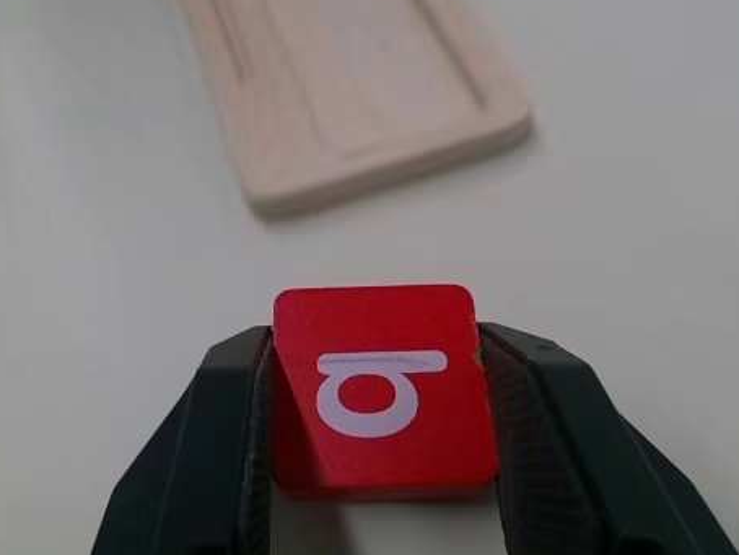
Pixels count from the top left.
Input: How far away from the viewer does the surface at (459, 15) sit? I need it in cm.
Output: Roughly 15.1 centimetres.
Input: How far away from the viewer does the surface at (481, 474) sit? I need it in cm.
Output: Roughly 9.1 centimetres.
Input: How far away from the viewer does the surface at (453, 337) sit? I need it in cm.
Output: Roughly 10.1 centimetres.
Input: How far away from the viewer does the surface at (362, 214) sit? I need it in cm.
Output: Roughly 13.1 centimetres.
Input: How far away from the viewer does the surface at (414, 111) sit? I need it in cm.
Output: Roughly 13.9 centimetres.
